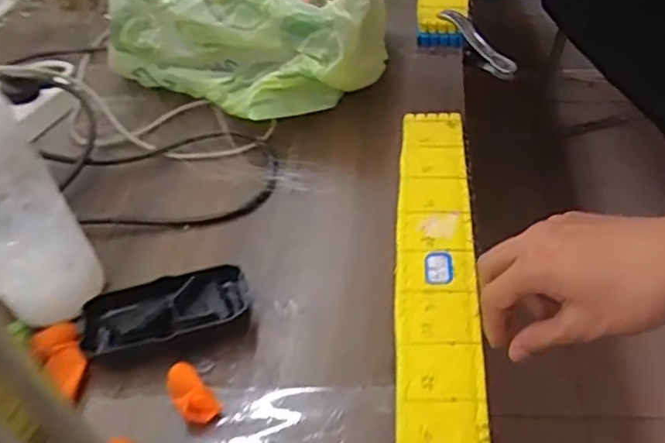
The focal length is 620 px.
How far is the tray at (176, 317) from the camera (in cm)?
44.4
